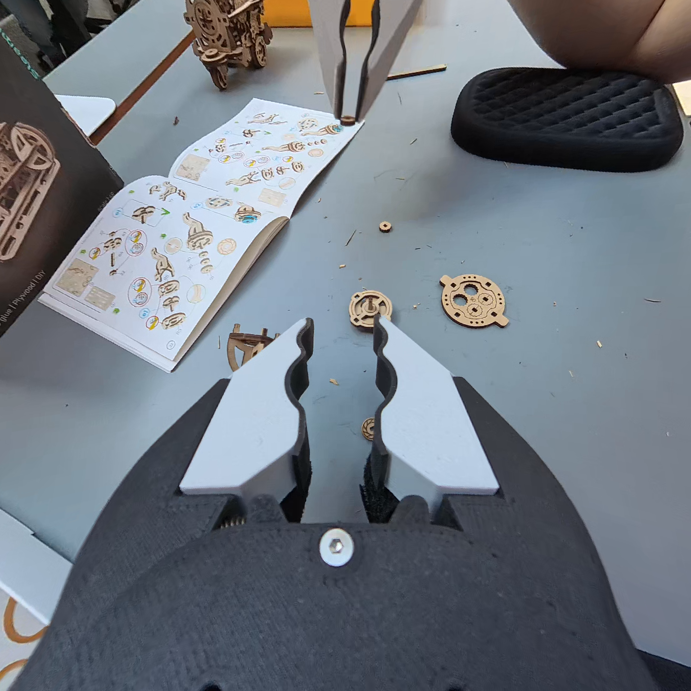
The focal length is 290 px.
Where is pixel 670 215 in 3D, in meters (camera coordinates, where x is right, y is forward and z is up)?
(0.246, 0.220, 0.099)

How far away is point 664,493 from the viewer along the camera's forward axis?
14.5cm

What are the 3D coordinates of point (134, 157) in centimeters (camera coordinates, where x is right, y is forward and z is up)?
(-22.0, 30.3, 19.6)

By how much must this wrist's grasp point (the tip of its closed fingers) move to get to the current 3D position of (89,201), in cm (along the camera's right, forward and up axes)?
(-22.0, 9.6, 11.0)

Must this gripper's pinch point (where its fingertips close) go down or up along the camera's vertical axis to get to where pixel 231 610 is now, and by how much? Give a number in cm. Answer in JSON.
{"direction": "down", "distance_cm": 5.4}

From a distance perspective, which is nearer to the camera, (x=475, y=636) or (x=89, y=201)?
(x=475, y=636)

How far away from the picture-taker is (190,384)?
189 millimetres

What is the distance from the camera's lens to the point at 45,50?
1.824 m

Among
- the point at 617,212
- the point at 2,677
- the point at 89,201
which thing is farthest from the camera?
the point at 89,201

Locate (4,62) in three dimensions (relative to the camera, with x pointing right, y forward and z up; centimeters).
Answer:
(-21.8, 18.5, 18.1)

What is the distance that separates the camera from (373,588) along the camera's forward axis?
4.5 centimetres

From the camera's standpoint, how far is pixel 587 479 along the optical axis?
0.150m

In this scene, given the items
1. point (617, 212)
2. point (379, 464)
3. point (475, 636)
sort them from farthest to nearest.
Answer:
point (617, 212) > point (379, 464) > point (475, 636)

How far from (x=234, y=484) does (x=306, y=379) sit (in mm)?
51

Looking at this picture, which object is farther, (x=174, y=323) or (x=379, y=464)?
(x=174, y=323)

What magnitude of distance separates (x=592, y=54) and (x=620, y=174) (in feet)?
0.424

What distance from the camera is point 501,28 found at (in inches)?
14.43

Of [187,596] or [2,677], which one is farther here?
[2,677]

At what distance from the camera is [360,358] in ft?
0.619

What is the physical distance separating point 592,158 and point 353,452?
30.3 cm

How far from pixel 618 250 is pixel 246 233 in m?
0.273

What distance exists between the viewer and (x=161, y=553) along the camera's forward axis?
0.174 feet

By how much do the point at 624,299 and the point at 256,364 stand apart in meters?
0.238

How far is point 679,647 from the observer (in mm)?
121

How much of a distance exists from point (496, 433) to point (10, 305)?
325mm

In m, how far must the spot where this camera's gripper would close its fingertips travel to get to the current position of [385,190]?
0.163

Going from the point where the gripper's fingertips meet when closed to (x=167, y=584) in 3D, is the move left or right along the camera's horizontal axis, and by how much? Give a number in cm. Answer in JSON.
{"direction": "left", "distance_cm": 2.8}
